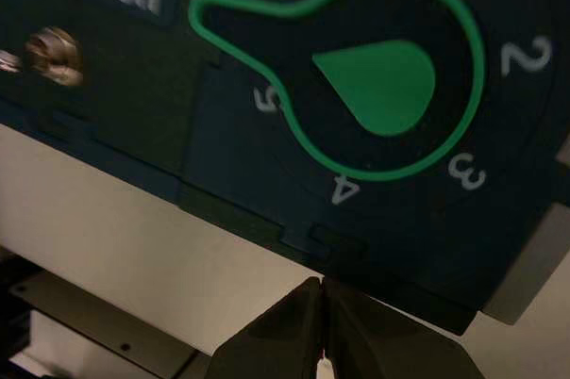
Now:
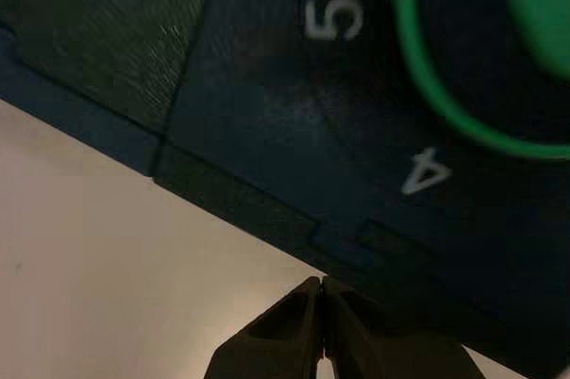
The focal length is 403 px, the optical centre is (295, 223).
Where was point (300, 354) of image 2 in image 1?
on the gripper
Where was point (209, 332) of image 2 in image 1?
hidden
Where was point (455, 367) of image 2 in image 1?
on the gripper
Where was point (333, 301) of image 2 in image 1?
on the gripper
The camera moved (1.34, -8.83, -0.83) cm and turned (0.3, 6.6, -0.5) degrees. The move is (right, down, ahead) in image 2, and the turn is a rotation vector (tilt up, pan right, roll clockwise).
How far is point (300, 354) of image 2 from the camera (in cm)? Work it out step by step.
In image 1: it moves with the camera, so can't triangulate
Depth by eye ≈ 8.2 cm
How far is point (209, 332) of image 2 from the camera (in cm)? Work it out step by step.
In image 1: hidden, so can't triangulate
Depth by eye ≈ 21.7 cm
